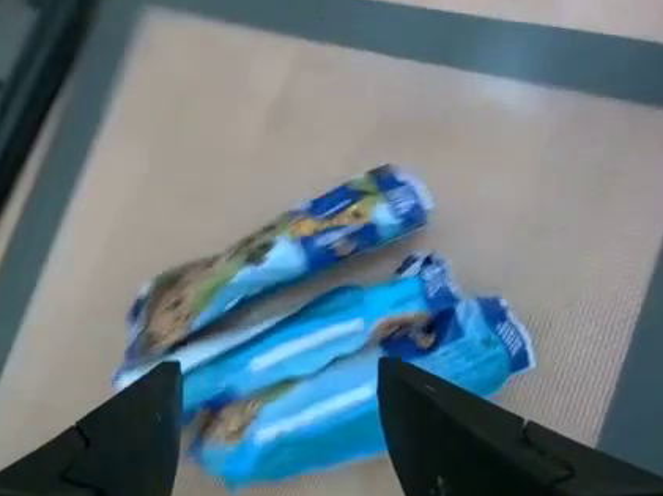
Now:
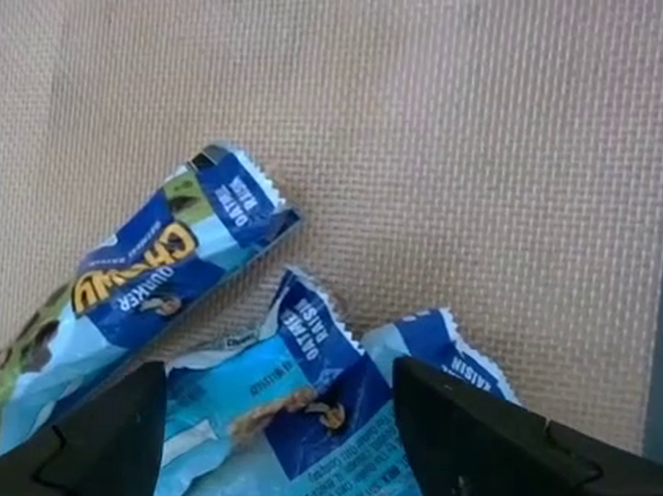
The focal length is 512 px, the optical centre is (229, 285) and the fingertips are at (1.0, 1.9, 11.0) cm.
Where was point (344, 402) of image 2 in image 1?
[436, 332]
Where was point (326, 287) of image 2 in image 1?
[449, 259]
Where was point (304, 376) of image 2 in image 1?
[425, 305]
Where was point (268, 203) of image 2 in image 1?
[422, 204]
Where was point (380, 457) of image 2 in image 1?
[455, 364]
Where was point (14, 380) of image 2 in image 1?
[238, 269]
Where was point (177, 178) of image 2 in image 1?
[359, 178]
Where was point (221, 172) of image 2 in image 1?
[393, 181]
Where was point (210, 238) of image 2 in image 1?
[381, 216]
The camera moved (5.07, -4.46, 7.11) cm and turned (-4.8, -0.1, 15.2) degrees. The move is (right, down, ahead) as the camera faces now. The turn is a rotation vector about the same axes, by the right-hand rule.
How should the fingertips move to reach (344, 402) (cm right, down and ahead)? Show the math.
In image 1: (436, 332)
Lens distortion: small
Corrected for the turn = (436, 332) rotated by (4.8, 0.1, -15.2) degrees = (437, 233)
Parallax in y = 233 - 402 = -169 px
Pixels from centre = 233 - 285 = -52 px
Depth = (focal length × move down - pixels from centre × move ahead) / parallax = (512 × (-4.46) - (-52) × 7.11) / (-169) = (-2283.52 - (-369.72)) / (-169) = -1913.8 / (-169) = 11.3 cm
Right of the camera = (x - centre x) × depth / focal length = (344 - 229) × 11.3 / 512 = 2.5 cm
Down from the camera = (y - centre y) × depth / focal length = (402 - 285) × 11.3 / 512 = 2.6 cm
From the fingertips = (right, down, depth) - fingertips = (2.5, 2.6, 11.3) - (1.0, 1.9, 11.0) = (1.5, 0.7, 0.3) cm
Would the fingertips close on that exact spot? yes
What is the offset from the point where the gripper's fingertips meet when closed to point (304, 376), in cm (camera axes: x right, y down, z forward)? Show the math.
In image 1: (425, 305)
Lens distortion: small
Corrected for the turn = (425, 305) rotated by (4.8, 0.1, -15.2) degrees = (420, 210)
Parallax in y = 210 - 376 = -166 px
Pixels from centre = 210 - 285 = -75 px
Depth = (focal length × move down - pixels from centre × move ahead) / parallax = (512 × (-4.46) - (-75) × 7.11) / (-166) = (-2283.52 - (-533.25)) / (-166) = -1750.27 / (-166) = 10.5 cm
Right of the camera = (x - centre x) × depth / focal length = (304 - 229) × 10.5 / 512 = 1.5 cm
Down from the camera = (y - centre y) × depth / focal length = (376 - 285) × 10.5 / 512 = 1.9 cm
From the fingertips = (right, down, depth) - fingertips = (1.5, 1.9, 10.5) - (1.0, 1.9, 11.0) = (0.5, 0.0, -0.5) cm
Would the fingertips close on that exact spot? yes
